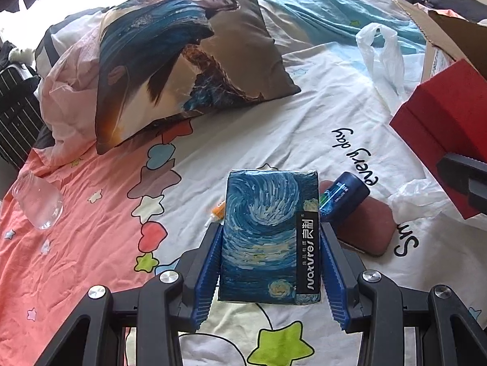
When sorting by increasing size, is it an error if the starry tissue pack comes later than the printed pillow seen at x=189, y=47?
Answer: yes
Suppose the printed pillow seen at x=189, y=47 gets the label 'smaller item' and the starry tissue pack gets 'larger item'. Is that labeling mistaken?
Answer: yes
